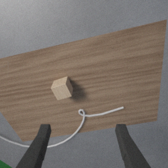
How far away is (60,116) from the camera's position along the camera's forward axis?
0.991 ft

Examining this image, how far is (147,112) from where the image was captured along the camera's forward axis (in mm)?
298

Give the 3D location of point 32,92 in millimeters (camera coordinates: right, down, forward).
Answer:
(-110, 18, 266)

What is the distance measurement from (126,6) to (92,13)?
0.052 m

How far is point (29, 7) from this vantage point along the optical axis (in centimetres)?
18.9

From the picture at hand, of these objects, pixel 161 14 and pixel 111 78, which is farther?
pixel 111 78

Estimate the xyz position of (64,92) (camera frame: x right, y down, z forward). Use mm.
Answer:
(-36, 17, 232)

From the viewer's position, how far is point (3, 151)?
0.371m

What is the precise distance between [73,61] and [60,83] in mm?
49

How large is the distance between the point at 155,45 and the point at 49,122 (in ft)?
0.929

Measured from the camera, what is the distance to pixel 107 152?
1.238 feet

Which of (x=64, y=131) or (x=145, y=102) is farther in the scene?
(x=64, y=131)

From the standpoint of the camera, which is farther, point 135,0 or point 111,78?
point 111,78

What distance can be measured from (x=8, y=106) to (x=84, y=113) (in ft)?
0.573

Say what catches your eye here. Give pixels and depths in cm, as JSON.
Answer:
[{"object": "cube", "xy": [62, 88], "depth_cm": 22.7}]

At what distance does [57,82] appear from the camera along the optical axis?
0.238m

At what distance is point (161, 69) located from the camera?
24.2 centimetres

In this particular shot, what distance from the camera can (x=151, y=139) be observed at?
0.349 meters
